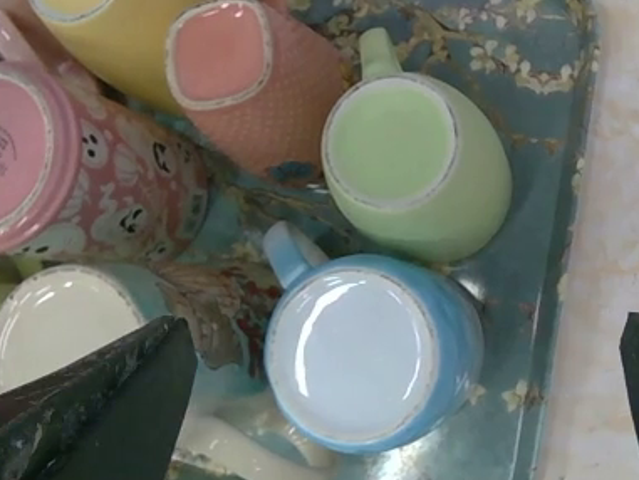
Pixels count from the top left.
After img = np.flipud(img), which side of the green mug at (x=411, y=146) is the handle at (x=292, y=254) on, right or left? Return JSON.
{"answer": "left"}
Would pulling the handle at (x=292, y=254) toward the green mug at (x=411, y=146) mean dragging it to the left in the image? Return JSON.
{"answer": "no"}
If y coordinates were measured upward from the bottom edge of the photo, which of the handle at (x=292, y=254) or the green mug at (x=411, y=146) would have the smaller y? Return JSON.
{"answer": "the handle"}
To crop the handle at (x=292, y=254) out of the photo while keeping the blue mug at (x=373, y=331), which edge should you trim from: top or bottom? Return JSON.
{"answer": "top"}
